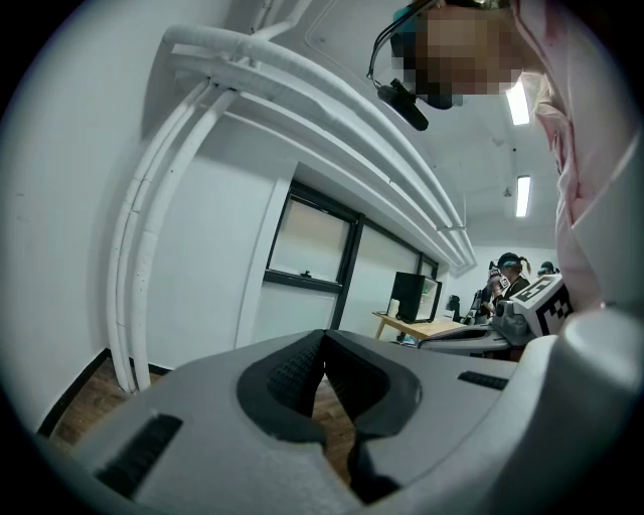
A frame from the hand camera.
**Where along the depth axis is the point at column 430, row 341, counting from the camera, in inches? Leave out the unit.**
6.1

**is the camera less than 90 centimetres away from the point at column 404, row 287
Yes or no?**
no

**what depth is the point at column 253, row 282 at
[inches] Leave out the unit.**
36.8

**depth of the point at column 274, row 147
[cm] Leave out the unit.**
94.3

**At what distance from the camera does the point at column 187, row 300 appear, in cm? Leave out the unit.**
73.6

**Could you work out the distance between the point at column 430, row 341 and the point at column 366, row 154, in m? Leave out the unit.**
1.248

